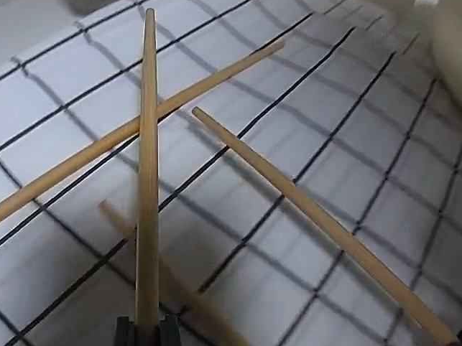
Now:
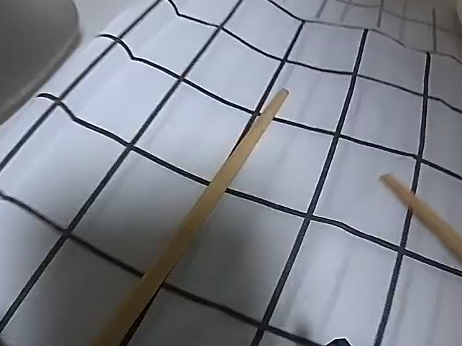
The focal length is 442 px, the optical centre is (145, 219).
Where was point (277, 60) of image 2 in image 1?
[284, 28]
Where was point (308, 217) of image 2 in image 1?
[274, 104]
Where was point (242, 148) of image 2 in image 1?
[244, 62]
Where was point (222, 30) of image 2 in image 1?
[253, 0]
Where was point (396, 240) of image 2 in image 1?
[328, 132]
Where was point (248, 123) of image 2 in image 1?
[252, 53]
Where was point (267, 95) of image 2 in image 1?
[269, 44]
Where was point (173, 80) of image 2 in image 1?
[209, 18]
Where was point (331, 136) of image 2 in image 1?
[304, 73]
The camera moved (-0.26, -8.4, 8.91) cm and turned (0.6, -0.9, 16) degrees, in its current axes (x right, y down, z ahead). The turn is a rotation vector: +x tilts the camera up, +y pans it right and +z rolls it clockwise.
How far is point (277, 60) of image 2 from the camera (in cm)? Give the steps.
Match in image 1: (284, 28)
Lens distortion: too large to triangulate
Depth by eye ~ 21.6 cm
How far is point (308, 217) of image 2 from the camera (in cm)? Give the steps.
Match in image 1: (274, 104)
Lens distortion: too large to triangulate
Depth by eye ~ 16.0 cm
